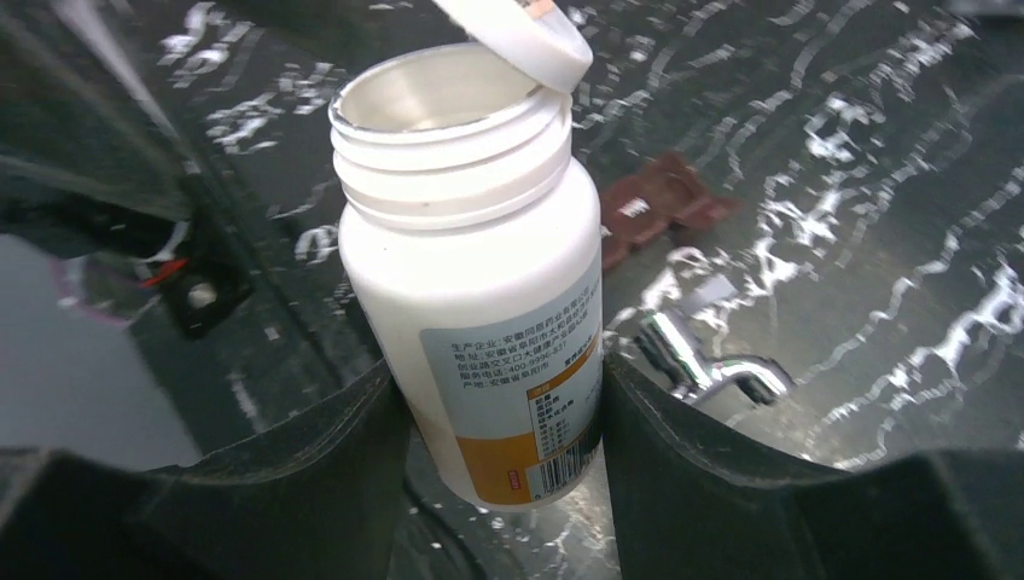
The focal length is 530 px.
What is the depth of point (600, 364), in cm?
11.9
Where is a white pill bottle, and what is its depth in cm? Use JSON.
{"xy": [471, 228], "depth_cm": 8.2}
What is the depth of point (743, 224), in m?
0.329
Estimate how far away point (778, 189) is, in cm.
32.8
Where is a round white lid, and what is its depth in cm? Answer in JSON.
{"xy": [524, 29], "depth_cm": 7.2}
